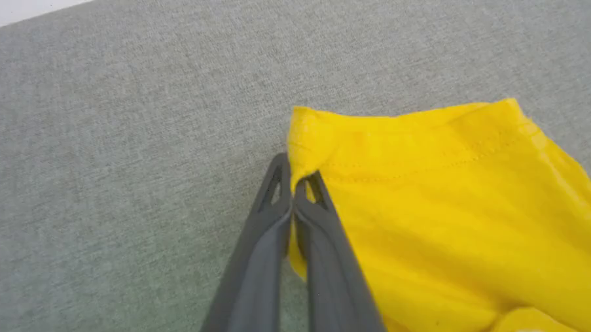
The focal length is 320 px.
Query: Where along the depth axis is the surface at (228,225), counting from the camera in inches? Round it. Format: JSON
Result: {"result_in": 5}
Query: Camera-to-surface at (225,99) range in inches? Round it. Format: JSON
Result: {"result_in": 5}
Query: How far from the camera would you say the surface at (508,29) is in inches? Round it. Format: JSON
Result: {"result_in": 6}
Query: What is the depth value of the surface at (462,83) in inches? Round it. Format: JSON
Result: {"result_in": 6}
Query: How far is the surface at (254,37) from me, looking through this camera in inches? Round it. Format: JSON
Result: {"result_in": 6}
Query: How far apart are the surface at (508,29) and the surface at (254,37) in real space, point to point in inches? Round it. Format: JSON
Result: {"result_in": 5}
